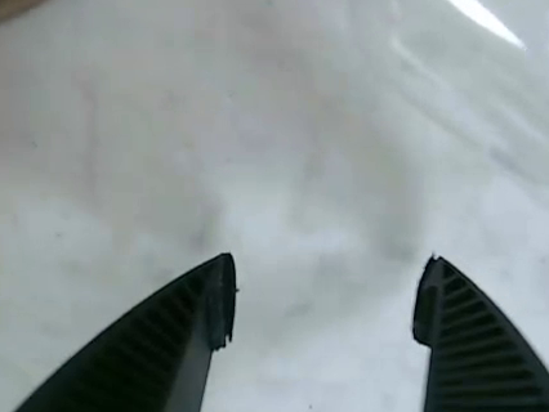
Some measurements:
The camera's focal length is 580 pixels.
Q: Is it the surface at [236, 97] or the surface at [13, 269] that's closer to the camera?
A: surface at [236, 97]
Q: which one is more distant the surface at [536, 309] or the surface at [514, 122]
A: surface at [536, 309]
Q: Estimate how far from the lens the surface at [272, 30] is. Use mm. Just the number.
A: 110
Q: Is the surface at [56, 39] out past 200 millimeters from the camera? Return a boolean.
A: false
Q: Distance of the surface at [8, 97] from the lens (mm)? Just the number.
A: 118
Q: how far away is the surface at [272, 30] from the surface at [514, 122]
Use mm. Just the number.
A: 51
